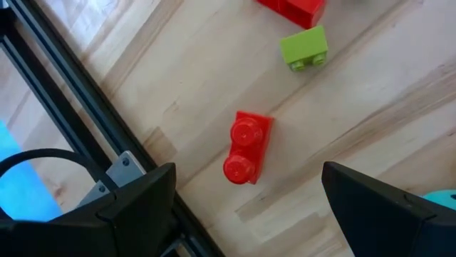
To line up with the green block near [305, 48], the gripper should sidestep right.
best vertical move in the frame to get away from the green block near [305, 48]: down
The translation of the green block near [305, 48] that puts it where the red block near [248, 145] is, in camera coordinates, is 4.1 cm left, 7.4 cm down and 2.3 cm forward.
